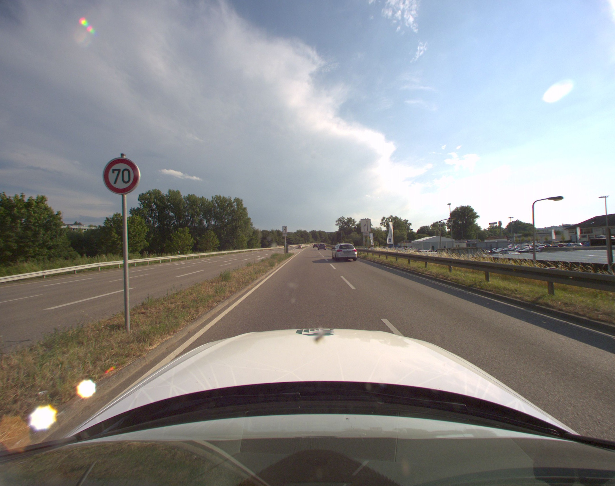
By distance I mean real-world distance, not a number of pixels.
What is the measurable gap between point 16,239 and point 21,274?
434 inches

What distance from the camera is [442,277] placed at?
29.2 feet

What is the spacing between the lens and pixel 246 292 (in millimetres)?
7323

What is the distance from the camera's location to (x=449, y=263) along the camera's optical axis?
9037 mm

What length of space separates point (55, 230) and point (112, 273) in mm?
15762

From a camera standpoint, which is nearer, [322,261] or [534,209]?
[534,209]

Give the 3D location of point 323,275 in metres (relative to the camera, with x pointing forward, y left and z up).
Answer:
(10.92, -0.55, -1.58)

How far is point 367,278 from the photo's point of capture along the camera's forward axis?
978 cm

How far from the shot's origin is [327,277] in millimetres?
10377

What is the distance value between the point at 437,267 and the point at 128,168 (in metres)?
12.3

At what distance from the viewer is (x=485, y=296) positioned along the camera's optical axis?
20.4ft

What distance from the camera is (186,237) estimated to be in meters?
56.4

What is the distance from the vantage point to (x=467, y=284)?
7320mm

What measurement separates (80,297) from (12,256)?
2918 centimetres

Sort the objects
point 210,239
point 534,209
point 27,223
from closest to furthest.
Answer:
point 534,209 → point 27,223 → point 210,239

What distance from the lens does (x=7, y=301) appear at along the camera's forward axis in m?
8.27

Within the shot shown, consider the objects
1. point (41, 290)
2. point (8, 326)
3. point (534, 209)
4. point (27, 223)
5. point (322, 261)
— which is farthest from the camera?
point (27, 223)

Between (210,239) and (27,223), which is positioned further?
(210,239)

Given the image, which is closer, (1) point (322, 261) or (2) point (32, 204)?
(1) point (322, 261)

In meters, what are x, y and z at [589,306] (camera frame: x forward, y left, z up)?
(4.48, -5.40, -1.23)

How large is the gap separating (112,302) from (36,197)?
1334 inches

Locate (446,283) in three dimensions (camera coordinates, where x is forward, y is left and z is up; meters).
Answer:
(8.23, -4.83, -1.49)

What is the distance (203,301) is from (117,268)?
2315 centimetres
